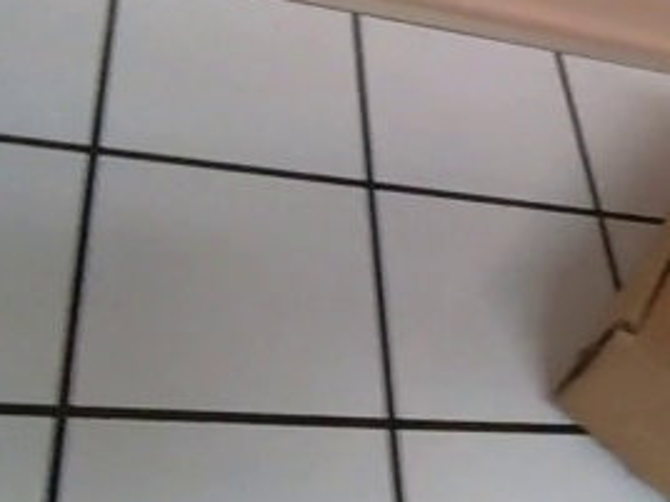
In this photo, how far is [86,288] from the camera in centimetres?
33.0

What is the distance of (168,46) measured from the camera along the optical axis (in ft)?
1.313

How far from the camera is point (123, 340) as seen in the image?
32.2cm

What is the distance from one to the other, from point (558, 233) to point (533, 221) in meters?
0.012

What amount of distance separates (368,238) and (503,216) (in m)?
0.060

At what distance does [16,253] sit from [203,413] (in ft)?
0.259

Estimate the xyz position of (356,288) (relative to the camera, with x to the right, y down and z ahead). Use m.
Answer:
(0.009, 0.013, 0.354)

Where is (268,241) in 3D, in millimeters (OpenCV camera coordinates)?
(-22, -4, 358)

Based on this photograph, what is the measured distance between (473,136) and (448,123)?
12 mm

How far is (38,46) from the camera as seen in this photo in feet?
1.259

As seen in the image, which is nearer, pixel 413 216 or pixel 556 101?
pixel 413 216

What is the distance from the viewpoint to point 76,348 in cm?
31.7

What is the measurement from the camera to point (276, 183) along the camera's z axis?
0.373 metres

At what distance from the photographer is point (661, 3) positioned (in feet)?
1.584

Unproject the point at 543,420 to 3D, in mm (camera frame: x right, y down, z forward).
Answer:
(73, 59, 341)

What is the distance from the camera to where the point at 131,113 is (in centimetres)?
37.6

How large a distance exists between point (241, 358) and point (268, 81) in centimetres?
12.7

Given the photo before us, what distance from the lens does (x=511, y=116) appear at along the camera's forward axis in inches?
16.87

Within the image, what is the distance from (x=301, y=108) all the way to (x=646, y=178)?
0.511ft
